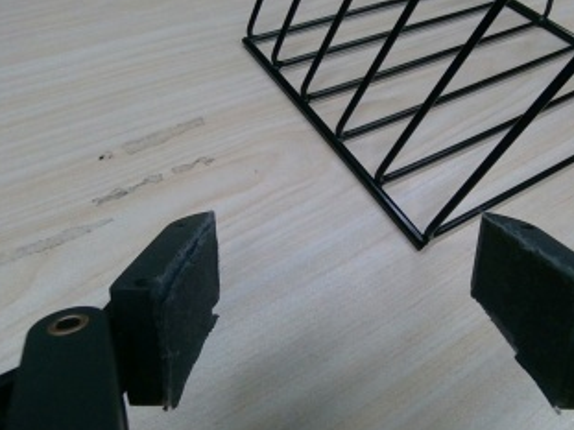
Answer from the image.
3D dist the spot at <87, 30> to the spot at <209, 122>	117 mm.
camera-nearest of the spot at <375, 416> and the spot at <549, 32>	The spot at <375, 416>.
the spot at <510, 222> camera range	90 mm.
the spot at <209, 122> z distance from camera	201 mm.
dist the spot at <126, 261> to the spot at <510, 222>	133 mm.
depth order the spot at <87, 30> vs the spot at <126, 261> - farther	The spot at <87, 30>.
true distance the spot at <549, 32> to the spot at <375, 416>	270 mm.
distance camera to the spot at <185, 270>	78 mm.
